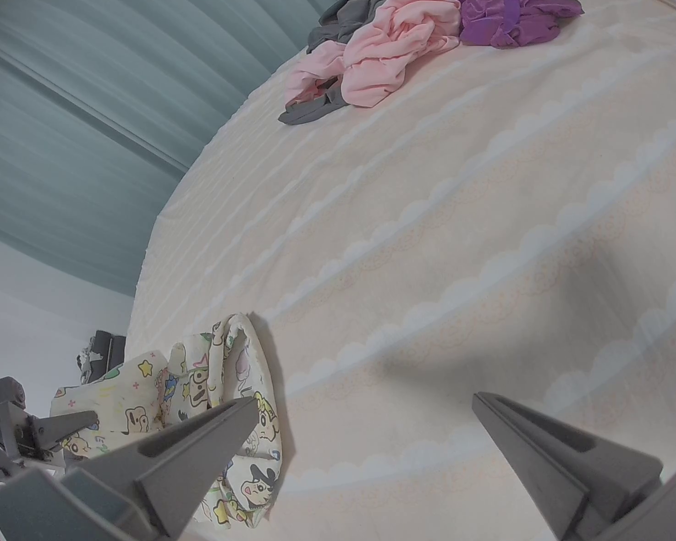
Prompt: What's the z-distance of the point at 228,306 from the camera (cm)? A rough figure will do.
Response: Estimated at 29 cm.

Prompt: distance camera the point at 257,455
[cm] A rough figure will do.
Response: Looks like 16 cm.

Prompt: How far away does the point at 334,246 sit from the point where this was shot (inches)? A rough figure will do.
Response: Looks like 8 in.

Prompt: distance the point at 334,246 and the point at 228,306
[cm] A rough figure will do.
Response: About 17 cm, straight-line.

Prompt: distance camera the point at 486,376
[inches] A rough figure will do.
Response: 4 in from the camera.

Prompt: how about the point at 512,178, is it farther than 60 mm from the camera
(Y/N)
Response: Y

